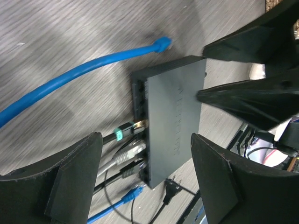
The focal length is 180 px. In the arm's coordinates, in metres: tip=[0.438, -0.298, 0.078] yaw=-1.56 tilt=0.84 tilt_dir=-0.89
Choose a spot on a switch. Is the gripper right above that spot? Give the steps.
Switch: at (175, 117)
Where the gripper would land: (107, 114)
Error right in the picture: about 0.074 m
Error up in the picture: about -0.016 m
Picture right, in the arm's axes = (cos(yaw), sin(yaw)) = (cos(-1.56), sin(-1.56)) = (0.011, -1.000)
Picture up, in the arm's axes = (-sin(yaw), cos(yaw)) = (1.000, 0.011)
Move = error right * picture right + error up * picture up = 0.074 * (0.011, -1.000) + (-0.016) * (1.000, 0.011) = (-0.015, -0.074) m
Target = tip + move = (0.438, -0.298) + (-0.015, -0.074) = (0.423, -0.372) m
Distance to move = sqrt((-0.015)^2 + (-0.074)^2) = 0.076 m
Lined up (within 0.02 m)? 0.076 >= 0.02, so no
